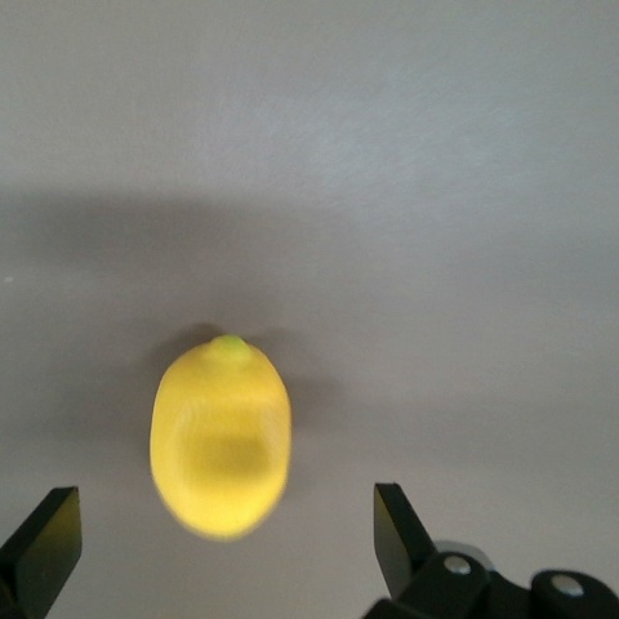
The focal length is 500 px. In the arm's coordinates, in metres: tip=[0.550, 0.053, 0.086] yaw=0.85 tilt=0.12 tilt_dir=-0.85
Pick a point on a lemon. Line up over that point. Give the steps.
Lemon: pixel (221, 426)
Spot straight below the gripper: (233, 441)
Error right in the image ≈ -0.005 m
Error up in the image ≈ 0.007 m
Image right, in the arm's axes = (cos(yaw), sin(yaw)) = (cos(0.85), sin(0.85)) = (0.660, 0.751)
Image up, in the arm's axes = (-sin(yaw), cos(yaw)) = (-0.751, 0.660)
Move = error right × image right + error up × image up = -0.005 × (0.660, 0.751) + 0.007 × (-0.751, 0.660) = (-0.009, 0.001) m
New position = tip + move = (0.550, 0.053) + (-0.009, 0.001) = (0.541, 0.054) m
Length of the move = √((-0.009)² + 0.001²) = 0.009 m
Lined up already (within 0.02 m)? 0.009 < 0.02, so yes
